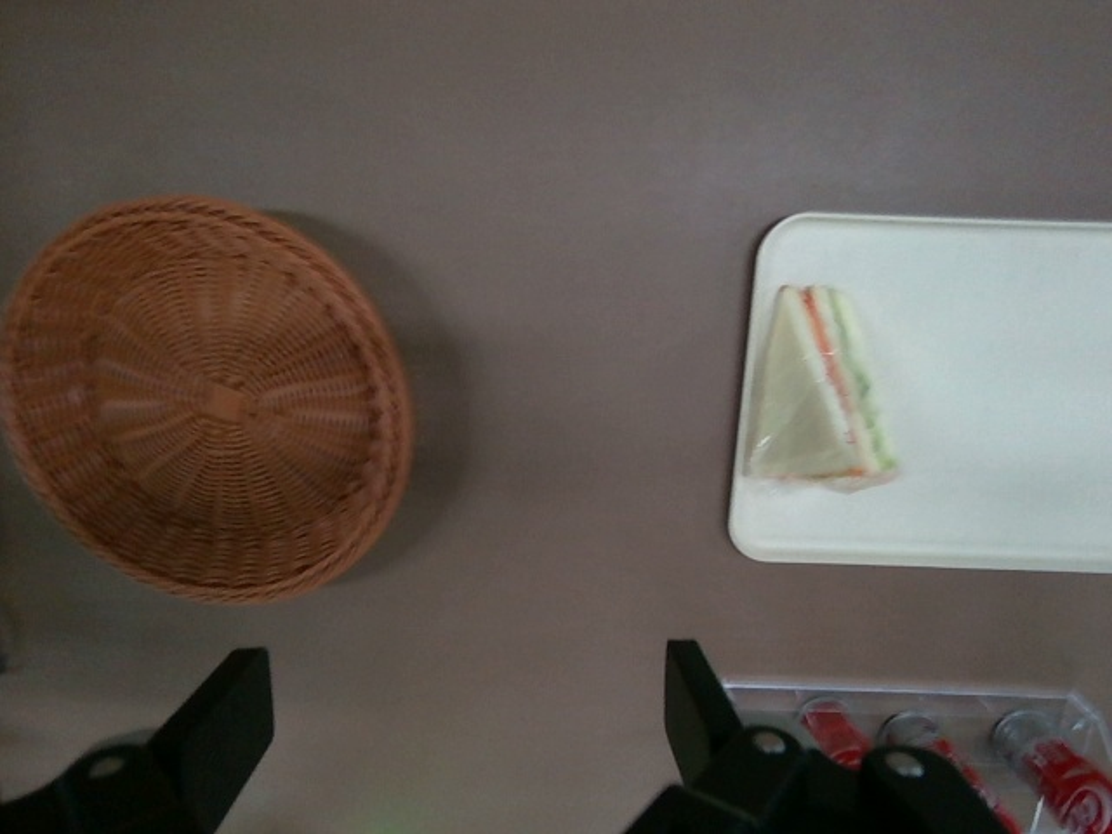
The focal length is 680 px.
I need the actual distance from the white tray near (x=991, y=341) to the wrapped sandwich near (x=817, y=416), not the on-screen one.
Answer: 14.2 cm.
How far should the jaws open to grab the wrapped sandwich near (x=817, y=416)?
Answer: 8.6 cm.
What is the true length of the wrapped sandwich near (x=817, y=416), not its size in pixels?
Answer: 13.9 cm.
